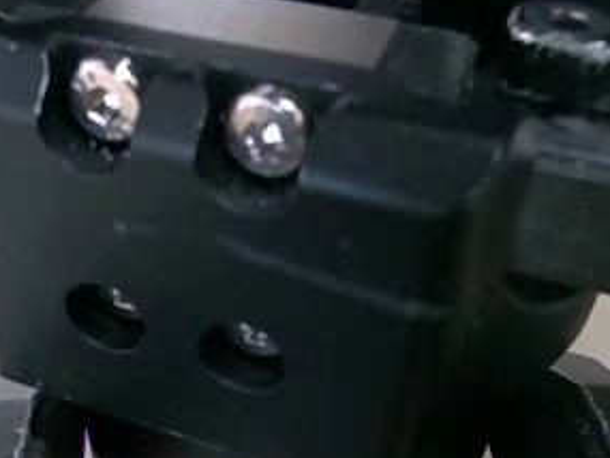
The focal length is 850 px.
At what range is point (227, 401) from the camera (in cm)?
6.2

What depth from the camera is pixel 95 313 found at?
0.209ft

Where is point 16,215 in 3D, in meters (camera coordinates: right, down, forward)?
(-0.021, -0.001, 0.059)

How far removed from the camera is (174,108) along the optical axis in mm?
54

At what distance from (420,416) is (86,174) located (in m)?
0.03

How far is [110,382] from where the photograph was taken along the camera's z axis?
6.4 centimetres

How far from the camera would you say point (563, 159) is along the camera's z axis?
2.22 inches

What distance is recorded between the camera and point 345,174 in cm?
5.3

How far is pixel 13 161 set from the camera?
57 millimetres

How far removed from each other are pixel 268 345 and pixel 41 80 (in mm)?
25

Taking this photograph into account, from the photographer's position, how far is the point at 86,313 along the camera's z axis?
63 mm

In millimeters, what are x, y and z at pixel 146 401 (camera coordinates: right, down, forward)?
(-12, 13, 64)

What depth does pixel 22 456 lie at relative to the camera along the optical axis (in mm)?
65

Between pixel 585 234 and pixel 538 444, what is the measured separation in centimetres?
2.6

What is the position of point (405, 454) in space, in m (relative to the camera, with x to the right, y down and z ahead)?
(0.007, 0.016, 0.061)

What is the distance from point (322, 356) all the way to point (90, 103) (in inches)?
0.91
